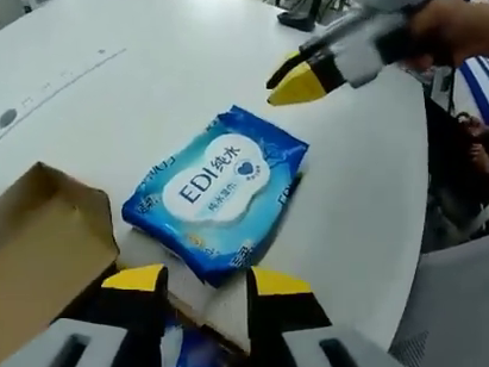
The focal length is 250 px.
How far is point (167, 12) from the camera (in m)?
0.541
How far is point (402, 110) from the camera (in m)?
0.378
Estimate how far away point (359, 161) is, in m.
0.295
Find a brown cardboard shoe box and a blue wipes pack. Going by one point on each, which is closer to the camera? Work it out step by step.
Brown cardboard shoe box: pixel (42, 243), depth: about 17.2 cm
Blue wipes pack: pixel (211, 201), depth: about 21.2 cm
Comparison: 17.2 < 21.2
Answer: brown cardboard shoe box
